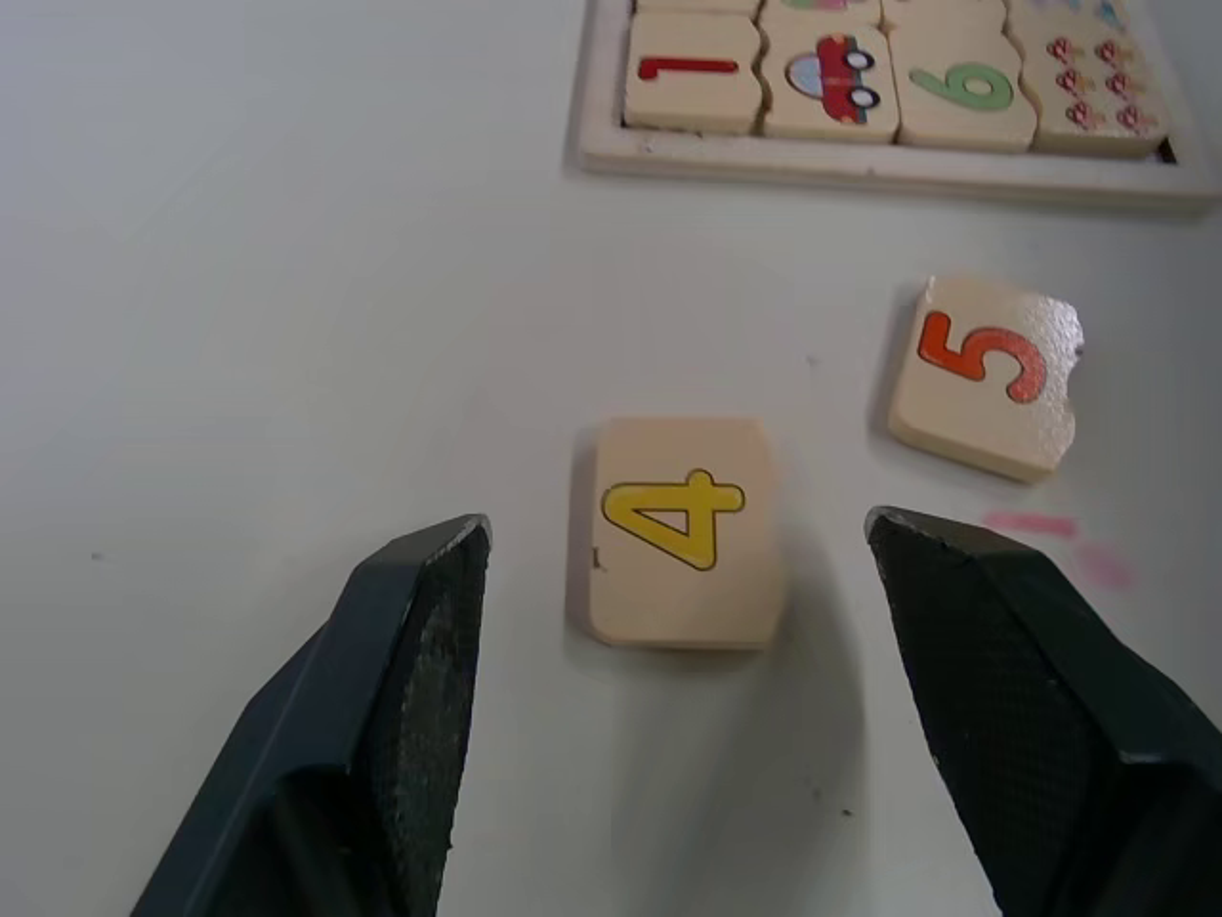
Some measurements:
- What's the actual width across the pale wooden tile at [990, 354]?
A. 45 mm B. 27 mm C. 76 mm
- B
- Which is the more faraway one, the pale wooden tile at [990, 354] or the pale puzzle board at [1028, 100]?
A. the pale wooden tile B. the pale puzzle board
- B
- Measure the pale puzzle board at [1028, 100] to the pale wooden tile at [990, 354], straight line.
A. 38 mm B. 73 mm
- B
